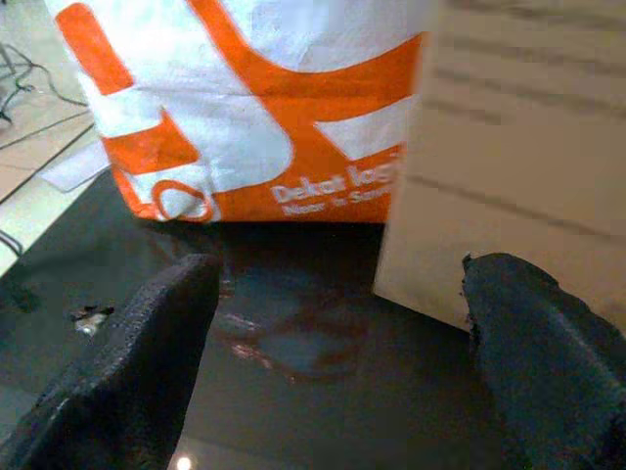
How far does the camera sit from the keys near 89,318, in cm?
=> 30.4
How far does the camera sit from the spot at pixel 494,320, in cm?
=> 8.7
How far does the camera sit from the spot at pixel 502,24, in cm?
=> 15.5
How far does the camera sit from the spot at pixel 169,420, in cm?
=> 7.2
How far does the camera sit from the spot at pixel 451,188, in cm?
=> 21.4
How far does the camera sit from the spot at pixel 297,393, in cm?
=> 26.1
